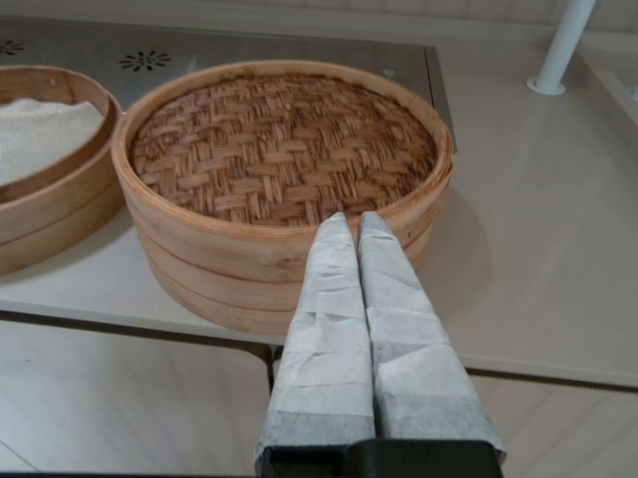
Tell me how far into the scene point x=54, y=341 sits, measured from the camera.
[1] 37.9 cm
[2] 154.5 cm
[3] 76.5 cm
1
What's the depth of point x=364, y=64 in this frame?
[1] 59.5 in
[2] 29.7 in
2
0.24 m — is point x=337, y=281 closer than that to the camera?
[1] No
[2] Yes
2
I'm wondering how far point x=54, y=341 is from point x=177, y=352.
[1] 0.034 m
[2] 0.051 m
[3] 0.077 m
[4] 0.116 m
4
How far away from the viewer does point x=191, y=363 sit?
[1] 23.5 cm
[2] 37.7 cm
2
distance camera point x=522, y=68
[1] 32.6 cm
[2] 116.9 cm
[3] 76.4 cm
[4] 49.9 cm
3
